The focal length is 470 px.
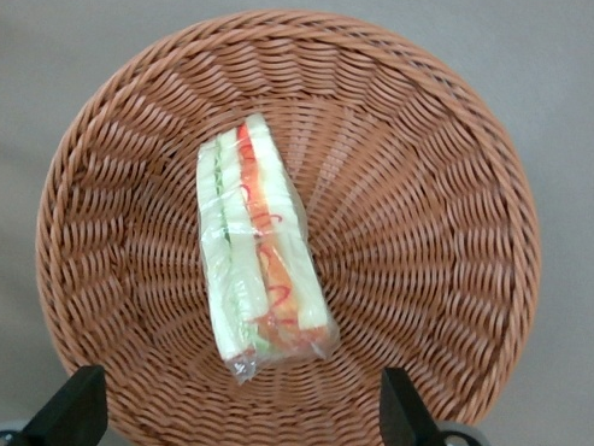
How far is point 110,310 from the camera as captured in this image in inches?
12.09

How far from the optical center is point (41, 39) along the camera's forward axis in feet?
0.99

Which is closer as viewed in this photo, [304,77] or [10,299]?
[304,77]

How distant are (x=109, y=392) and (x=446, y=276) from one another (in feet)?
0.75

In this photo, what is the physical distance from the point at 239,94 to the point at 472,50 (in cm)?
14.8

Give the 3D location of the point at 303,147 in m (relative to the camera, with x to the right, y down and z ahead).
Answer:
(0.004, -0.048, 0.298)

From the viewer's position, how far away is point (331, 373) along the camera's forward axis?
324 mm

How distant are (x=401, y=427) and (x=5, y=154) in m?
0.32

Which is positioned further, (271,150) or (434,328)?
(434,328)

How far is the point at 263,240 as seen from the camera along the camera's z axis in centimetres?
22.0

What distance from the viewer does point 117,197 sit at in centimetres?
29.9

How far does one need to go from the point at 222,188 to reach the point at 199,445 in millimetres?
172

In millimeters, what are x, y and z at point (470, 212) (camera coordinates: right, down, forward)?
(105, -6, 287)

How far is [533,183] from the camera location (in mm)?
307

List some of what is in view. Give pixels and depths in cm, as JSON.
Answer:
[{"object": "sandwich", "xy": [257, 245], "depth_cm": 22.0}, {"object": "round reddish-brown wicker basket", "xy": [423, 232], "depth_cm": 30.5}]

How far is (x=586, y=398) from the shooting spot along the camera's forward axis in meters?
0.33

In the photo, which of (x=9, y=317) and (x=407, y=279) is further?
(x=9, y=317)

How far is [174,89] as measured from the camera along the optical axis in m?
0.27
